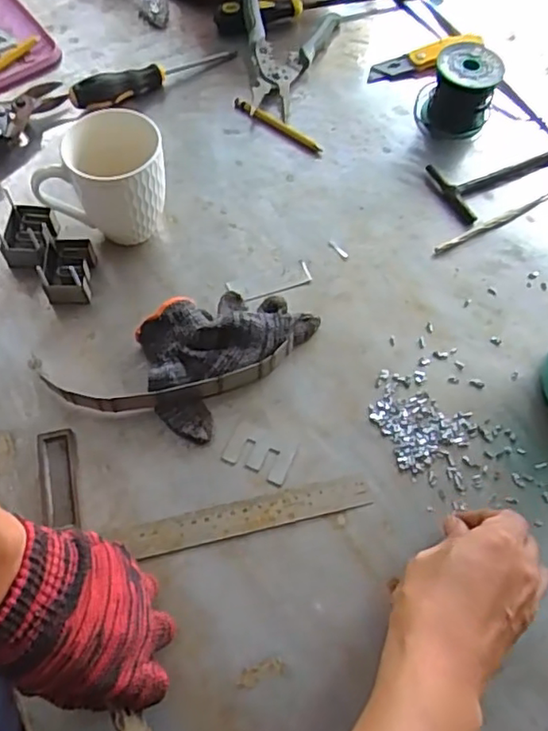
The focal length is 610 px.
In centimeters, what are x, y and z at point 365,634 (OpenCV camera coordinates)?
(6.4, 18.9, 43.3)

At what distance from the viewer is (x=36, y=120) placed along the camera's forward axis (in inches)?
25.69

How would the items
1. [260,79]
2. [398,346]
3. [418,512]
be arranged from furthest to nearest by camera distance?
[260,79] > [398,346] > [418,512]

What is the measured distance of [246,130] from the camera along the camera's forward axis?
671mm

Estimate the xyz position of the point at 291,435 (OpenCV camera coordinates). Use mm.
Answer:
(14, 57, 505)

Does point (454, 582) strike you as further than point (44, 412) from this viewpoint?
No

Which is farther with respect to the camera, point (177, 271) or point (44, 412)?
point (177, 271)

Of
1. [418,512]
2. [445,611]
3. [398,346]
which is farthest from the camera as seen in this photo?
[398,346]

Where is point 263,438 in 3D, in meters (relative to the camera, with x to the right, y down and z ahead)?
(-0.009, 0.060, 0.504)

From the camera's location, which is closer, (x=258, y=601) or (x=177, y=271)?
(x=258, y=601)

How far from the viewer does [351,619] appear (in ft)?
1.442

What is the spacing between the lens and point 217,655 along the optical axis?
43.0cm

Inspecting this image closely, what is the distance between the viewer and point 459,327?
1.846 feet

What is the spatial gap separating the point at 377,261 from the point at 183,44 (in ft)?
1.268

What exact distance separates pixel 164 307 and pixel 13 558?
0.818ft

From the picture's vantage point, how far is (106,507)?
0.469m

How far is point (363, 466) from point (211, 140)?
391mm

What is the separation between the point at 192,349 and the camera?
509mm

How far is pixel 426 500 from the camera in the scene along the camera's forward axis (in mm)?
486

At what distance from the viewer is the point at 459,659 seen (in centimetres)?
33.6

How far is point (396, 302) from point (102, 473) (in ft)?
1.003

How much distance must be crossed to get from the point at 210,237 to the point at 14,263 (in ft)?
0.611

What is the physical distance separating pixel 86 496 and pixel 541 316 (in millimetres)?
433
